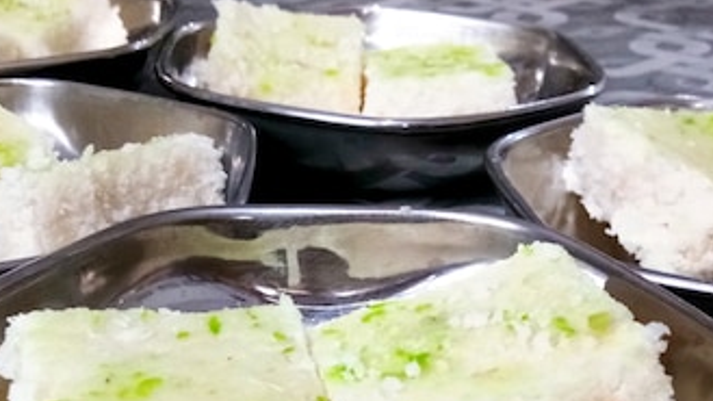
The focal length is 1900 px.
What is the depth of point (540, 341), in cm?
33.8
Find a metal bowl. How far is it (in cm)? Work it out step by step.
Location: (412, 137)
Edges: (161, 81), (599, 89)
Apparent size = √((599 − 161)² + (89 − 81)²) = 438 px
Real size ≈ 10.5 cm
Depth = focal length × real size ÷ apparent size = 1900 × 10.5 ÷ 438 = 45.5 cm
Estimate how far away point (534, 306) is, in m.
0.35
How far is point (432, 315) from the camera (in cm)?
34.9
